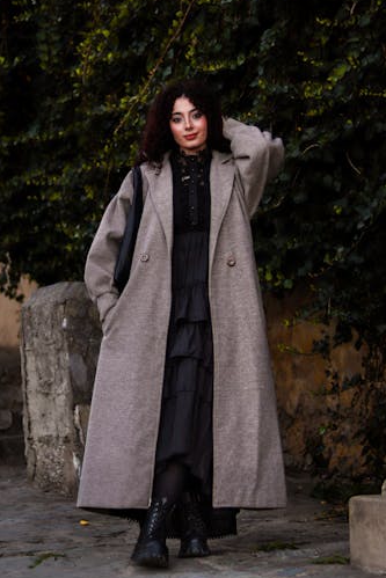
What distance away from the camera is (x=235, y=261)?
452 centimetres

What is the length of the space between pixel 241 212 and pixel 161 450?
884 millimetres

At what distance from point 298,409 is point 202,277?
2.49m

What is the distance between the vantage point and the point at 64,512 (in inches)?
227

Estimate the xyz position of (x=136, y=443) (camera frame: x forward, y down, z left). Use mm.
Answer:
(4430, 529, 195)

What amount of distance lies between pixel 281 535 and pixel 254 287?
1.04m

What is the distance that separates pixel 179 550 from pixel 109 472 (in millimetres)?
457

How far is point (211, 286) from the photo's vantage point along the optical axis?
14.7ft

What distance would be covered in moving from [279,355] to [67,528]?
84.9 inches

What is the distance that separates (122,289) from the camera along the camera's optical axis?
15.1 ft

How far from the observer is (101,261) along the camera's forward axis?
459 cm

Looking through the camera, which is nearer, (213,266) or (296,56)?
(213,266)

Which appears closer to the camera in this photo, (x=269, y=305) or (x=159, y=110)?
(x=159, y=110)

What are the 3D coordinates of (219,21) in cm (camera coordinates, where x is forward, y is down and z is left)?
(600, -126, -13)

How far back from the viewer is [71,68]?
7.10m

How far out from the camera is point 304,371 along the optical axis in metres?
6.87

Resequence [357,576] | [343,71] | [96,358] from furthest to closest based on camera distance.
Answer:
[96,358], [343,71], [357,576]

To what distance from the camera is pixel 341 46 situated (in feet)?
17.7

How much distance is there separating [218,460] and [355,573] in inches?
24.7

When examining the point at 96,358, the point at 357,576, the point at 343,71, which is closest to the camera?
the point at 357,576

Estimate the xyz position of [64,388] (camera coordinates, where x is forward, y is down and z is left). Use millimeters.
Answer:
(6327, 489, 632)

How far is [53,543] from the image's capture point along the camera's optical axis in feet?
16.1

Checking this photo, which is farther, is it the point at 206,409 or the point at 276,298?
the point at 276,298
